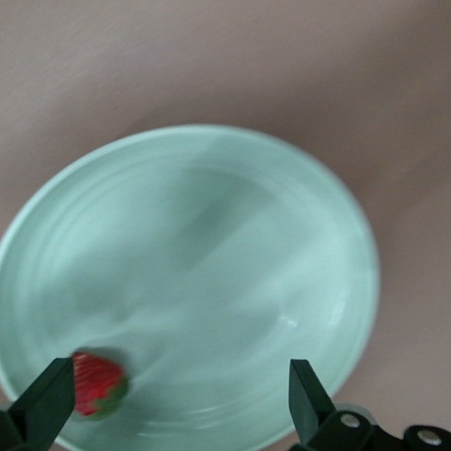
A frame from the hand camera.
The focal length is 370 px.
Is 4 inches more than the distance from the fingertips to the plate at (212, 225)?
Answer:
Yes
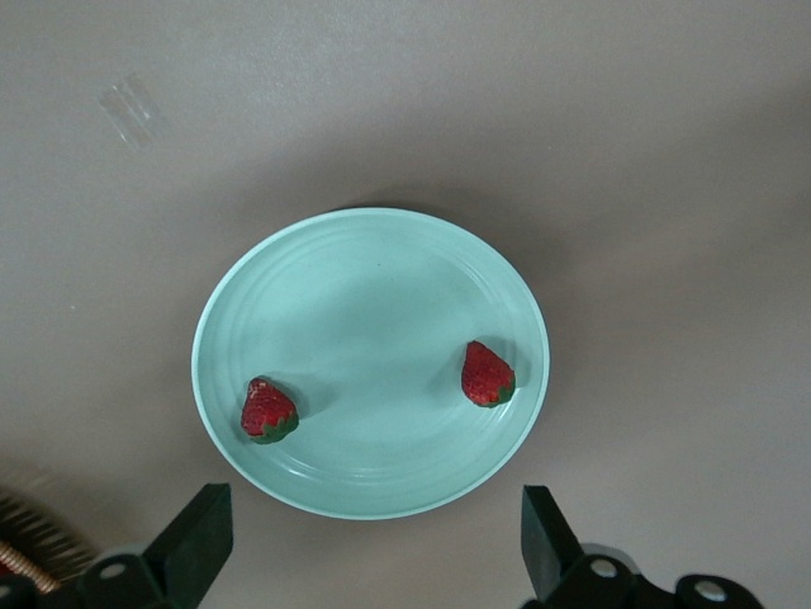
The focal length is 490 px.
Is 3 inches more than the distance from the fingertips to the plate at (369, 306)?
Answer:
No
